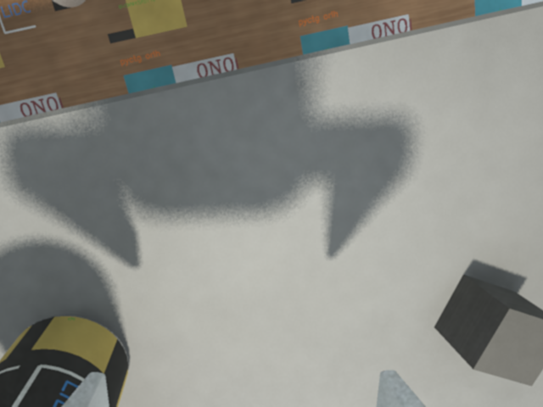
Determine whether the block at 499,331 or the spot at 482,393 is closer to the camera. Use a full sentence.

From the camera's viewpoint, the closer of the block at 499,331 and the spot at 482,393 is the block at 499,331.

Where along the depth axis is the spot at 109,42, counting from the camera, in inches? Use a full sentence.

The camera sees the spot at 109,42 at a depth of 30.8 inches.

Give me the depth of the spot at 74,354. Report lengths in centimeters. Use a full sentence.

The camera sees the spot at 74,354 at a depth of 14.8 centimeters.

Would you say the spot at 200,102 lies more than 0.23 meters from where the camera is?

no

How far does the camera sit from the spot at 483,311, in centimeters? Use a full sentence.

The distance from the camera to the spot at 483,311 is 17.8 centimeters.

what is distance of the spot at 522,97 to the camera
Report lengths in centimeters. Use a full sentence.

The spot at 522,97 appears at a camera distance of 17.4 centimeters.

